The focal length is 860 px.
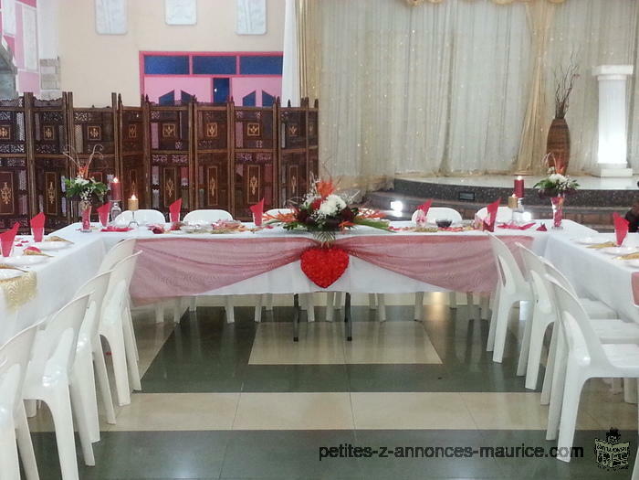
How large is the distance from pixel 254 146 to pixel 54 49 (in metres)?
4.42

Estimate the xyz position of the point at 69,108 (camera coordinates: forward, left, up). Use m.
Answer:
(8.05, 2.33, 1.23)

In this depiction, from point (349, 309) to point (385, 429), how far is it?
170 centimetres

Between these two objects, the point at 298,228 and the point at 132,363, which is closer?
the point at 132,363

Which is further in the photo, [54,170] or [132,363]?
[54,170]

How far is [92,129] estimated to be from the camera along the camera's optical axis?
8195 millimetres

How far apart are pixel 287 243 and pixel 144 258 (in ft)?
3.12

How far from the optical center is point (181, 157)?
28.3 feet

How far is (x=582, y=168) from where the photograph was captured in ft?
40.5

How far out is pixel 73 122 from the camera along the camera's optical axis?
8078 mm

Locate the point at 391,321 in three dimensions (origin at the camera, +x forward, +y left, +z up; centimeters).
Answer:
(632, -53, -60)

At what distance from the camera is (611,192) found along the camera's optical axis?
9812 millimetres

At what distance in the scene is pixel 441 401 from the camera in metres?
4.65

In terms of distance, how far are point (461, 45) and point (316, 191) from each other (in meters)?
7.12

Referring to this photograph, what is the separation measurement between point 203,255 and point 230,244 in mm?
196

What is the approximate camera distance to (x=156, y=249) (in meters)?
5.68

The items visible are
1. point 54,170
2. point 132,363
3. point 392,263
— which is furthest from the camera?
point 54,170

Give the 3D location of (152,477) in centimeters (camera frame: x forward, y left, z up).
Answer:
(373, 72, -103)

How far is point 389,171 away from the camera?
12.2 m

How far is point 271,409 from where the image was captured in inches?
178

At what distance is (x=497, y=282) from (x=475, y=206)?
15.0 ft

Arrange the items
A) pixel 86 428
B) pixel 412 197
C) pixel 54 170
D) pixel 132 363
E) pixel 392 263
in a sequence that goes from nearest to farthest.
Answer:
pixel 86 428 → pixel 132 363 → pixel 392 263 → pixel 54 170 → pixel 412 197

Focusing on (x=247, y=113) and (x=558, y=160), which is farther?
(x=558, y=160)
